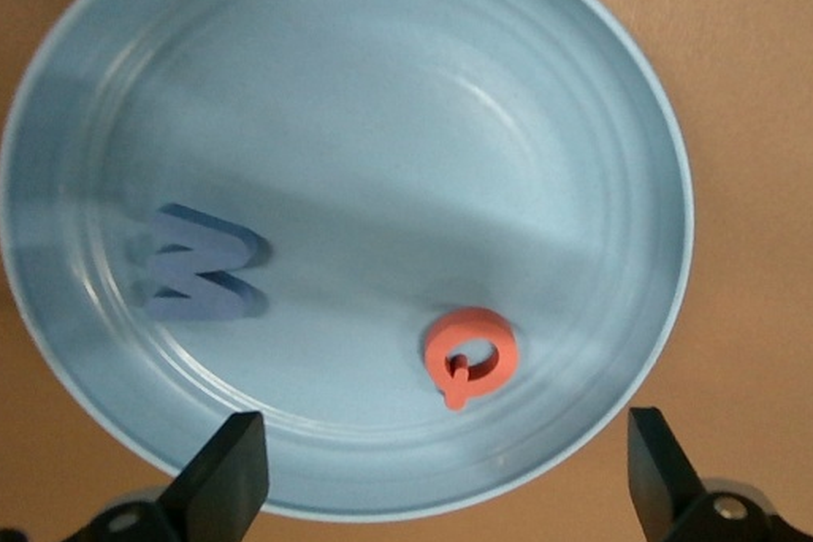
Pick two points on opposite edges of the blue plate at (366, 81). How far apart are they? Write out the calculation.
True size: about 19.2 cm
Edge pixels: (23, 83), (669, 328)
Size in pixels = sqrt((669 - 23)^2 + (328 - 83)^2) = 691 px
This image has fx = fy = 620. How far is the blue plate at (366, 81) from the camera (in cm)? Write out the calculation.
Distance = focal length * true size / size in pixels = 620 * 19.2 / 691 = 17.2 cm
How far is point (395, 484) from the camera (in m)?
0.213
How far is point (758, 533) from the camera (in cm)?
9.7
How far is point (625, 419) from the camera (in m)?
0.235
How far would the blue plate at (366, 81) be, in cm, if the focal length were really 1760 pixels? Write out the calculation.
Distance = focal length * true size / size in pixels = 1760 * 19.2 / 691 = 48.9 cm
